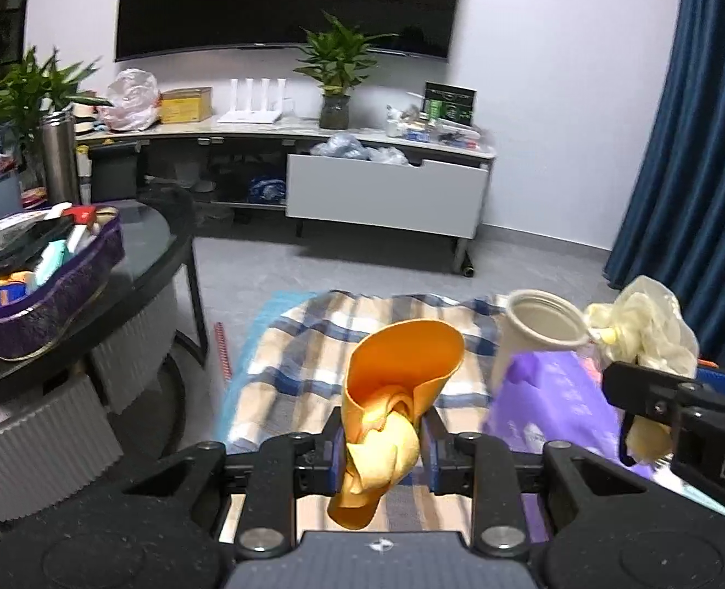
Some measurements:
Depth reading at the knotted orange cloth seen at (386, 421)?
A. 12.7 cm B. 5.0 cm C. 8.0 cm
A

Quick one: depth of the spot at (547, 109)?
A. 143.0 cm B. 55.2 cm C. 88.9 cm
A

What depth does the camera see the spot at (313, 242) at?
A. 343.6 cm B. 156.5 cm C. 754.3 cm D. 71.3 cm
B

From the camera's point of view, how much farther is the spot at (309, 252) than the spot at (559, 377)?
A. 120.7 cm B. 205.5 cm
A

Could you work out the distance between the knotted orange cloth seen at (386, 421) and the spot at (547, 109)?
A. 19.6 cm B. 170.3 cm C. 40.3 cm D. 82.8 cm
B

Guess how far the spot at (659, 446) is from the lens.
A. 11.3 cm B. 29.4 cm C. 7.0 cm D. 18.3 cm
A

